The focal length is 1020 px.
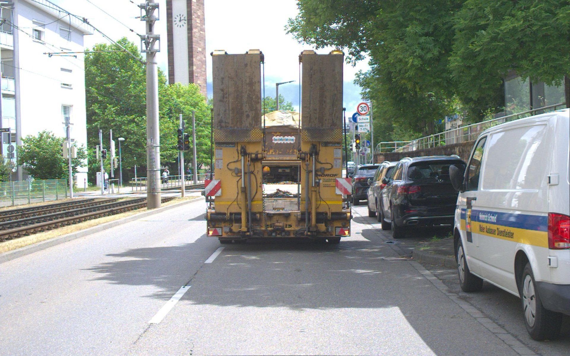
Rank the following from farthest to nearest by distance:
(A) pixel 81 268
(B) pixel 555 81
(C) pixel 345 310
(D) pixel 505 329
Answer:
(A) pixel 81 268, (B) pixel 555 81, (C) pixel 345 310, (D) pixel 505 329

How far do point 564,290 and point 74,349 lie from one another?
401cm

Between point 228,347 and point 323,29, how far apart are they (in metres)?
9.91

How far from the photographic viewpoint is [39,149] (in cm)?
6764

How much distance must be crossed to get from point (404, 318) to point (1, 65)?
64.4 metres

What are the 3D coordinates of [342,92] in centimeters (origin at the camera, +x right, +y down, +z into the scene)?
(100, -138, 1726)

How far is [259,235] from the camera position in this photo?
683 inches

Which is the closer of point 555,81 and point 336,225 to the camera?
point 555,81

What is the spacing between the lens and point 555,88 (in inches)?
472

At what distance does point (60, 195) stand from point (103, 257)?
3516 cm

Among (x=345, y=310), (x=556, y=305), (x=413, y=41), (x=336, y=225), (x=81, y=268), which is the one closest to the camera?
(x=556, y=305)

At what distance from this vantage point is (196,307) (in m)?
11.1

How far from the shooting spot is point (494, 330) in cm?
944

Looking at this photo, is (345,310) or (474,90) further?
(474,90)

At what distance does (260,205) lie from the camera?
17371mm

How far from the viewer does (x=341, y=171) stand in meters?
17.4

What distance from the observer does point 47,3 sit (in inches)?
2809

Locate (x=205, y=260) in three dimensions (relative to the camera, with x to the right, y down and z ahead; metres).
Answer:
(-1.27, 1.42, 16.76)

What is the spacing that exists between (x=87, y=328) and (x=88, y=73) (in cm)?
7091

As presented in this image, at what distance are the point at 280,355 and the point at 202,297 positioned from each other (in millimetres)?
3858

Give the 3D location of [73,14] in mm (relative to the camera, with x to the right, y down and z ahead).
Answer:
(-15461, -11744, 75136)

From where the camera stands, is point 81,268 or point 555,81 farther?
point 81,268

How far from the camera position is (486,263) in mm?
10874
